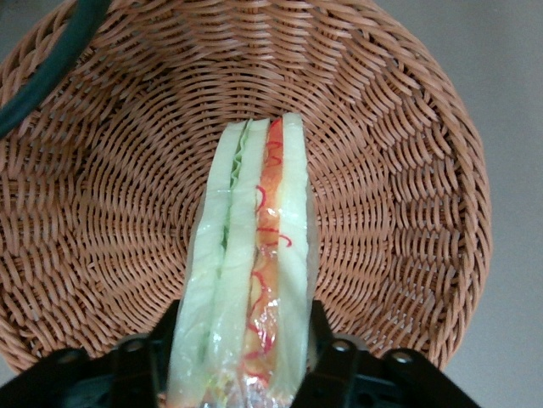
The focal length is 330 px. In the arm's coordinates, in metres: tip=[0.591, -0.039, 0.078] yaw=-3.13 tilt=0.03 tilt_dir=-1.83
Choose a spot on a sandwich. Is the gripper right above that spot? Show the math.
Sandwich: at (254, 264)
Where the gripper would land: (249, 313)
Error right in the image ≈ 0.005 m
Error up in the image ≈ 0.034 m
Image right, in the arm's axes = (cos(yaw), sin(yaw)) = (cos(-3.13), sin(-3.13)) = (-1.000, -0.012)
Image up, in the arm's axes = (-sin(yaw), cos(yaw)) = (0.012, -1.000)
Move = error right × image right + error up × image up = 0.005 × (-1.000, -0.012) + 0.034 × (0.012, -1.000) = (-0.005, -0.034) m
Target = tip + move = (0.591, -0.039) + (-0.005, -0.034) = (0.586, -0.073) m
Length of the move = √((-0.005)² + (-0.034)²) = 0.034 m
Lined up (within 0.02 m)? 0.034 ≥ 0.02, so no
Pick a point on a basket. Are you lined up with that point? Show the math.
Basket: at (407, 170)
Where the gripper would land: (249, 313)
Error right in the image ≈ 0.098 m
Error up in the image ≈ 0.069 m
Image right, in the arm's axes = (cos(yaw), sin(yaw)) = (cos(-3.13), sin(-3.13)) = (-1.000, -0.012)
Image up, in the arm's axes = (-sin(yaw), cos(yaw)) = (0.012, -1.000)
Move = error right × image right + error up × image up = 0.098 × (-1.000, -0.012) + 0.069 × (0.012, -1.000) = (-0.097, -0.070) m
Target = tip + move = (0.591, -0.039) + (-0.097, -0.070) = (0.494, -0.109) m
Length of the move = √((-0.097)² + (-0.070)²) = 0.120 m
Lined up (within 0.02 m)? 0.120 ≥ 0.02, so no
